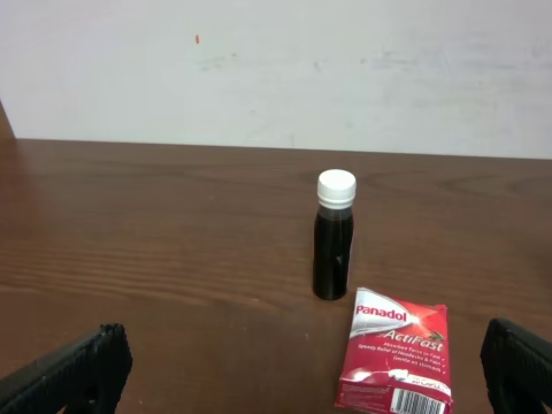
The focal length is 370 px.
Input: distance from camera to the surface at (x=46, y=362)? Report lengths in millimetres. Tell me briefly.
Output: The distance between the lens and the surface at (x=46, y=362) is 72 millimetres.
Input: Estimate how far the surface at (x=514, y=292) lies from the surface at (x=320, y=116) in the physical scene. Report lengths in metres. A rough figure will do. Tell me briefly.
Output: Going straight from the surface at (x=320, y=116) to the surface at (x=514, y=292) covers 0.37 metres.
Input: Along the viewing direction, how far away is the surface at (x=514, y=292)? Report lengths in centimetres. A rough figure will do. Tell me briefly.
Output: Relative to the camera, the surface at (x=514, y=292) sits at a depth of 33 centimetres.
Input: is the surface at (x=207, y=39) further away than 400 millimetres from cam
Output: Yep
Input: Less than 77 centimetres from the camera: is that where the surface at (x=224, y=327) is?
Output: Yep
